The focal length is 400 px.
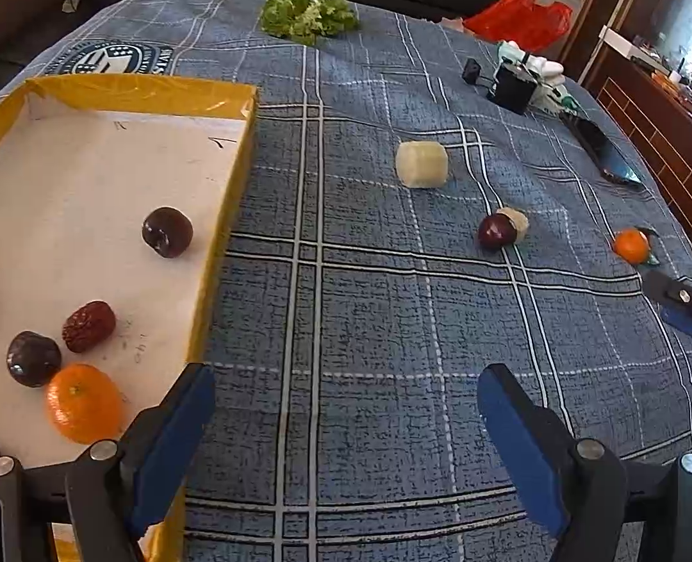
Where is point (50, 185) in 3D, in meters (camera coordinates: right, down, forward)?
(-0.212, -0.065, 0.217)

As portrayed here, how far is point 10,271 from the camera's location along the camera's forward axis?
0.174m

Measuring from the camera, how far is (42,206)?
20.7cm

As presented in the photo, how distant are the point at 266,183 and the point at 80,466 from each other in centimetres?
23.3

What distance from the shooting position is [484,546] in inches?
5.98

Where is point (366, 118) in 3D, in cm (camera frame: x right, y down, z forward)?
(1.9, -15.0, 34.4)

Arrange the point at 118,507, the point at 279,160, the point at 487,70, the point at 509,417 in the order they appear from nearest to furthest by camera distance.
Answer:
the point at 118,507, the point at 509,417, the point at 279,160, the point at 487,70

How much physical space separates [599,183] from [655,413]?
0.290 metres

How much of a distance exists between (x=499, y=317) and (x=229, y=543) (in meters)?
0.205

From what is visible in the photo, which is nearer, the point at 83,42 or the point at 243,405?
the point at 243,405

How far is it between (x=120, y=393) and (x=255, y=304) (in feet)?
0.285

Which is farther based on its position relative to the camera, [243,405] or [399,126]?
[399,126]

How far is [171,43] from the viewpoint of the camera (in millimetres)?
379

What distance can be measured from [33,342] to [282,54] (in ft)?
1.270

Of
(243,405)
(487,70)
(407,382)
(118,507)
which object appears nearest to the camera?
(118,507)

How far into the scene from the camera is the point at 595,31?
1.165 metres

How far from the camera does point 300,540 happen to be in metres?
0.143

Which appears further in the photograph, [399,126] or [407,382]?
[399,126]

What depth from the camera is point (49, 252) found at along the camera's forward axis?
0.623 ft

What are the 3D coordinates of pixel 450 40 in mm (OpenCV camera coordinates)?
(177, -403, 559)

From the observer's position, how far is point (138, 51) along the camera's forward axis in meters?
0.336

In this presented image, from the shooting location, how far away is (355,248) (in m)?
0.252

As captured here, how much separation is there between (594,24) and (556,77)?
1300 mm
